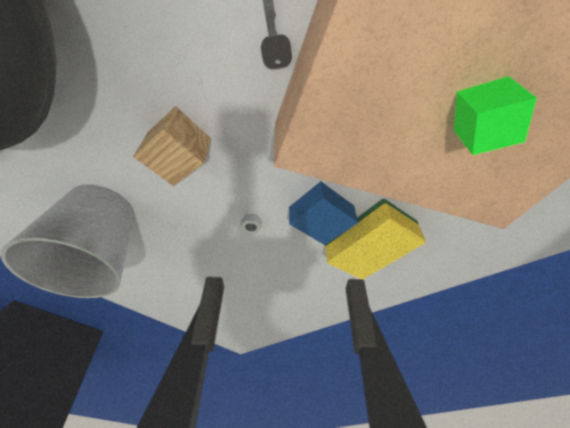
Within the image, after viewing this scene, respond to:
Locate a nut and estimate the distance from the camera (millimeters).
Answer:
(251, 226), 319 millimeters

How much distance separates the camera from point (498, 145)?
156mm

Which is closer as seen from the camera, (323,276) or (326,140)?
(326,140)

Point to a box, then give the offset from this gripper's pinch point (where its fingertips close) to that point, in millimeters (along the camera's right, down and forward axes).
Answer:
[403, 102], offset (65, -88, 47)

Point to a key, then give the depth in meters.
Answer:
(274, 42), 0.194 meters

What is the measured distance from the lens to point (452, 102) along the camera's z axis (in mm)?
165

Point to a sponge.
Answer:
(375, 241)

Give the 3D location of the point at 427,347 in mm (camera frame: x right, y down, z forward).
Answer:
(1021, 951, 2152)

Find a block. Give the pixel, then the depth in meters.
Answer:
[493,115], 0.144 meters

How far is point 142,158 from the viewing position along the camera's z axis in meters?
0.22

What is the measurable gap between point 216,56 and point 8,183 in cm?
23.8

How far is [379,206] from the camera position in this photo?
296 mm

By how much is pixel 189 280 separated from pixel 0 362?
70.87 inches

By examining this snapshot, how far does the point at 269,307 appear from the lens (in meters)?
0.46

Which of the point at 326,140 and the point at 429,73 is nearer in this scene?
the point at 429,73

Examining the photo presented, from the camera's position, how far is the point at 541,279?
151.7 cm

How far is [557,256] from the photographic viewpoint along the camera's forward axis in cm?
137.8

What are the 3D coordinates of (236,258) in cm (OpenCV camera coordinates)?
(-5.9, 5.4, 36.6)

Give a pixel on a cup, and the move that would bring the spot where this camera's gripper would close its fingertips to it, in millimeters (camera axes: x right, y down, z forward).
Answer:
(81, 227), offset (-162, -16, 122)

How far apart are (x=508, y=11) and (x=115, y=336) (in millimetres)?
2401

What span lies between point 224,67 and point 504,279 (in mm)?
1791

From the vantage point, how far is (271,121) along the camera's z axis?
237mm

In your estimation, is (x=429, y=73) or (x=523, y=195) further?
(x=523, y=195)
